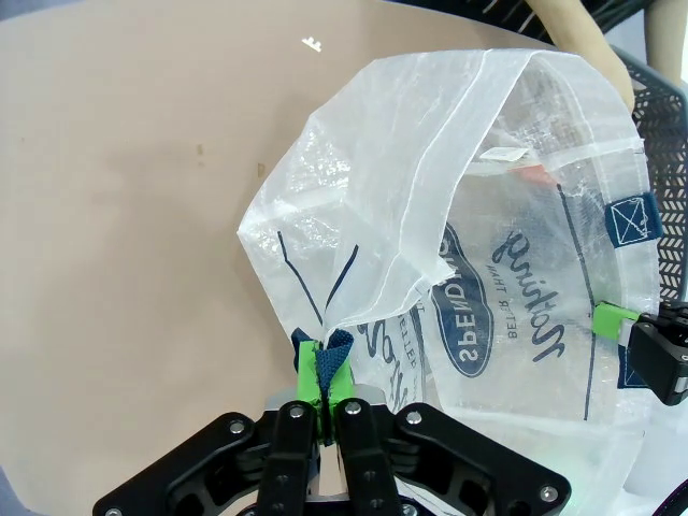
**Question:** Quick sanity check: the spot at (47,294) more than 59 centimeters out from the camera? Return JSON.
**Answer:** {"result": false}

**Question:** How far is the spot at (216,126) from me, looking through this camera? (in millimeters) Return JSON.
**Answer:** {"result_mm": 323}

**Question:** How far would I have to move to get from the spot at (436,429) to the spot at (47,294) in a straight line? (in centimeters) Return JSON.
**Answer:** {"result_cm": 37.3}

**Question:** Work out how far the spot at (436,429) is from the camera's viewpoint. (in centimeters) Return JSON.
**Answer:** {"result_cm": 10.0}

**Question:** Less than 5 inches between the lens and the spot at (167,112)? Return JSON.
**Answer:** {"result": false}

